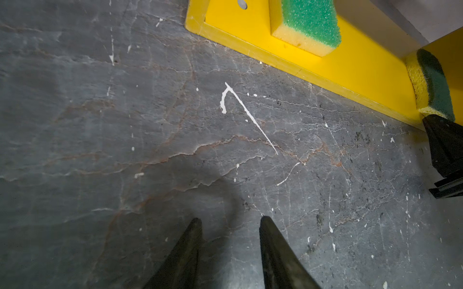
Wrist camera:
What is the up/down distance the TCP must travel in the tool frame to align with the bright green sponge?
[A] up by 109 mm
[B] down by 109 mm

A

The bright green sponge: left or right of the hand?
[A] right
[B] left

A

